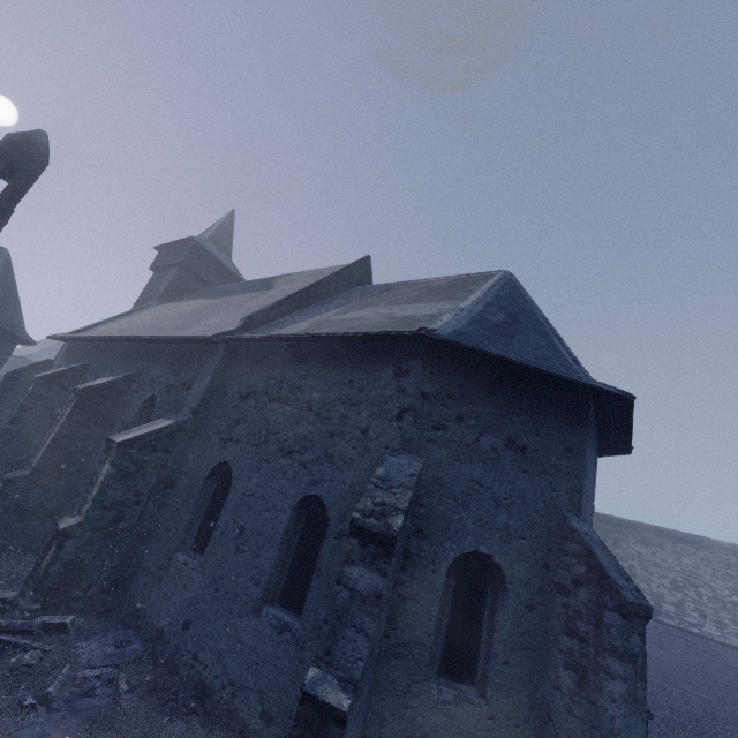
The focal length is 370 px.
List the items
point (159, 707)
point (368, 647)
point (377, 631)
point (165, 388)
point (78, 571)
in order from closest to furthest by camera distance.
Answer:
point (368, 647) → point (377, 631) → point (159, 707) → point (78, 571) → point (165, 388)

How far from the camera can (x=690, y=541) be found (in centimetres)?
2764

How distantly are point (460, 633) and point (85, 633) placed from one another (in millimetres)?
7684

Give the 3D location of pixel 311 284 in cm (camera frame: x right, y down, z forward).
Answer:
(-198, -294, 1281)

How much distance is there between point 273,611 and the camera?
632 centimetres

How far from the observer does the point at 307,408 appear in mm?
7930

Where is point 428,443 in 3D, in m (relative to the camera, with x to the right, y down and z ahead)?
(1.04, 1.30, 6.45)

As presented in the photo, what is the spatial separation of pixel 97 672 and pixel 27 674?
1.26 meters

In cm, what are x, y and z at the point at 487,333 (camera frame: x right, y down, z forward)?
(244, -73, 763)

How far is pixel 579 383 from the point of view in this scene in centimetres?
639

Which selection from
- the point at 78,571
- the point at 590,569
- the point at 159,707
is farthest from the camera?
the point at 78,571

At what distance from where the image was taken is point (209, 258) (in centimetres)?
2280

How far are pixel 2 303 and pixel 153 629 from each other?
73.5 feet

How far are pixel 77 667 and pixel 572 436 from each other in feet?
31.6

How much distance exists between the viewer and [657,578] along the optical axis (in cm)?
2508

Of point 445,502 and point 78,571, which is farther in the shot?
point 78,571

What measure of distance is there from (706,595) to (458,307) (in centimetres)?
2933

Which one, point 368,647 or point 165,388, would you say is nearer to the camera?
point 368,647

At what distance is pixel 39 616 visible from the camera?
23.6ft

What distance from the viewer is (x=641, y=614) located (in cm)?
521

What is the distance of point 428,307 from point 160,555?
27.5ft

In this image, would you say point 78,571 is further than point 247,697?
Yes

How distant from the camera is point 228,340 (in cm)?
1023
